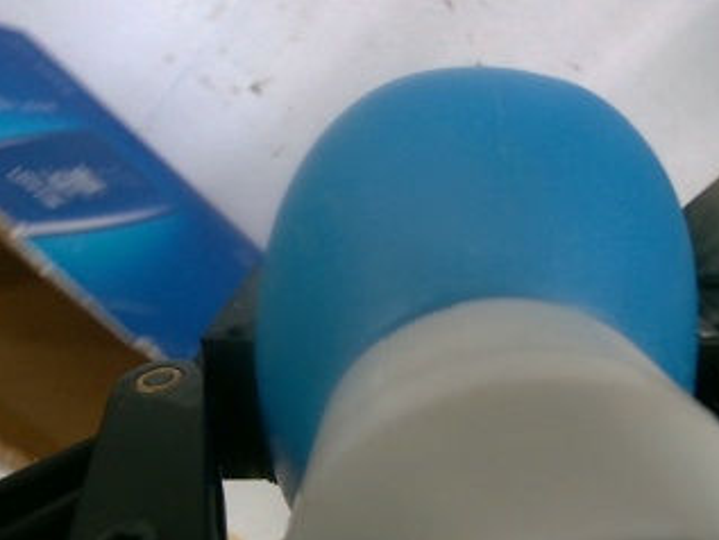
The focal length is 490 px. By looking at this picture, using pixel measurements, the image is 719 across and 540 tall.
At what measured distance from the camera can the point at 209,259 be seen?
29.3 centimetres

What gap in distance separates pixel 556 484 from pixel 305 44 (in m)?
0.316

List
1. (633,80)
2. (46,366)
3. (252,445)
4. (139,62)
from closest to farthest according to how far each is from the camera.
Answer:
(252,445) → (46,366) → (633,80) → (139,62)

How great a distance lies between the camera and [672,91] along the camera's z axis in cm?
30.1

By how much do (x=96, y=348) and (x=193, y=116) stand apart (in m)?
0.160

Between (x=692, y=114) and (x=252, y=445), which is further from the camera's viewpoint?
(x=692, y=114)

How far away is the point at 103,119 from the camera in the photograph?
12.56 inches

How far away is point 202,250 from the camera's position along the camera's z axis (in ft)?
0.964

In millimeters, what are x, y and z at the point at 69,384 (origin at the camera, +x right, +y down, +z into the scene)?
(-160, 63, 281)

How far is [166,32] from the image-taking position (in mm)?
320

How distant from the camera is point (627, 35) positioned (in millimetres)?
294

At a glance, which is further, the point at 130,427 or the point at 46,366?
the point at 46,366

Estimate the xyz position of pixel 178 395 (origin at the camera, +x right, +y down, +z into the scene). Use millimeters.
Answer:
(-30, 21, 83)

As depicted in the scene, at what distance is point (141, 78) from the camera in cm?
32.9

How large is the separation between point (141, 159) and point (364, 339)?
288mm

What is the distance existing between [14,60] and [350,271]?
309 millimetres

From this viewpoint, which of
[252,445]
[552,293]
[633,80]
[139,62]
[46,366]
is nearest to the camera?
[552,293]

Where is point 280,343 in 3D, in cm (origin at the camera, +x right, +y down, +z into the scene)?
(-1.4, 1.3, 8.9)

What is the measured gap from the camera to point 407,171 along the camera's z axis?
0.273 ft

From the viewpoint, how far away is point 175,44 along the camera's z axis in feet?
1.053

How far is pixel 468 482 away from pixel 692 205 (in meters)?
0.470

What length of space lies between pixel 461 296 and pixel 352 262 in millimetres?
19

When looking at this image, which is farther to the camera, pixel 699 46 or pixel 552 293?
pixel 699 46
